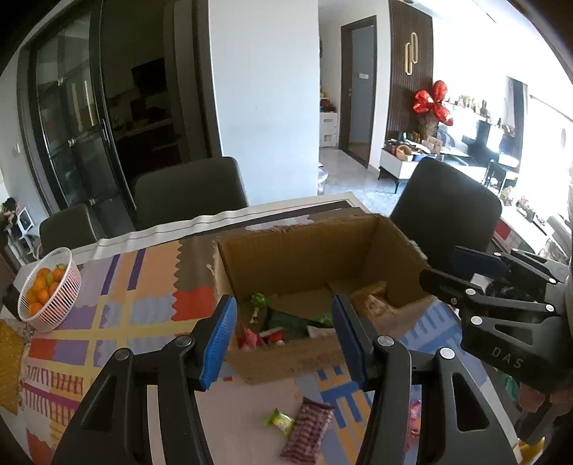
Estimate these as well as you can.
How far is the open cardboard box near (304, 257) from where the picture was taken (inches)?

The image puts the open cardboard box near (304, 257) at a depth of 12.2 inches.

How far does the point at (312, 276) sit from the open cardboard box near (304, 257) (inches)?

Measured point to point, the open cardboard box near (304, 257) and the point at (312, 276) are 2.0 inches apart.

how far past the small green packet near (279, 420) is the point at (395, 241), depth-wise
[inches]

Depth-wise, the point at (395, 241) exceeds the small green packet near (279, 420) by 2.6 inches.

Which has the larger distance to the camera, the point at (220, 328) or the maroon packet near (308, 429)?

Between the point at (220, 328) and the maroon packet near (308, 429), the greater distance from the camera belongs to the maroon packet near (308, 429).

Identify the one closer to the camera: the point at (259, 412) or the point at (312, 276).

For the point at (259, 412) versus the point at (312, 276), closer to the camera is the point at (259, 412).

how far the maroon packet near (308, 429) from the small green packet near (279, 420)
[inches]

The maroon packet near (308, 429) and the small green packet near (279, 420) are 1.5 inches apart.

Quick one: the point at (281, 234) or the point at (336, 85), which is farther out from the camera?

Of the pair the point at (336, 85) and the point at (281, 234), the one farther out is the point at (336, 85).

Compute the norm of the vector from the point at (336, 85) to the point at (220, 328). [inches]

The segment joining the point at (336, 85) and the point at (220, 328) has a length of 147.0 inches.

